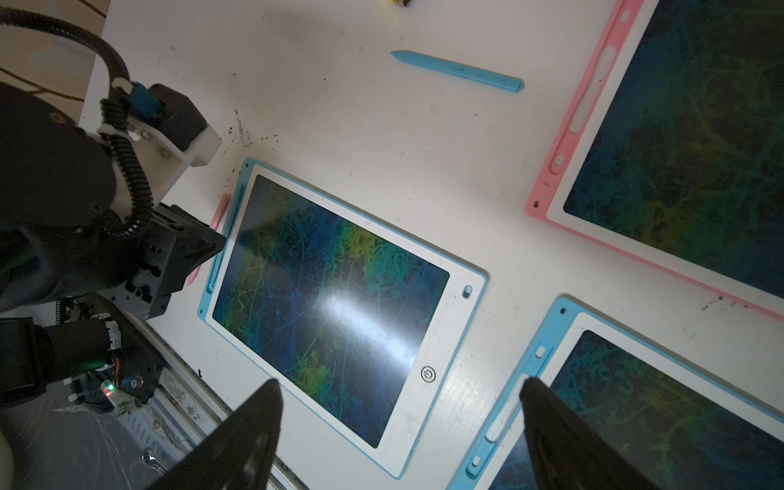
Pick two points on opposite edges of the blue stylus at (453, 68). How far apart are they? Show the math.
True span ~ 12.1 cm
Edges: (391, 52), (522, 87)
Apparent span = sqrt((522 - 391)**2 + (87 - 52)**2) = 136 px
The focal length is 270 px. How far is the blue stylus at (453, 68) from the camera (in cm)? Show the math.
Distance from the camera = focal length * true span / apparent span = 270 * 12.1 / 136 = 24.0 cm
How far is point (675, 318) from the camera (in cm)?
18.5
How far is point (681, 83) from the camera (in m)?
0.183
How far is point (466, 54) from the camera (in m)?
0.233
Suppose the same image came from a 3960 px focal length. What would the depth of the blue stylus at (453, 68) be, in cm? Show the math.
Distance from the camera = focal length * true span / apparent span = 3960 * 12.1 / 136 = 352.3 cm
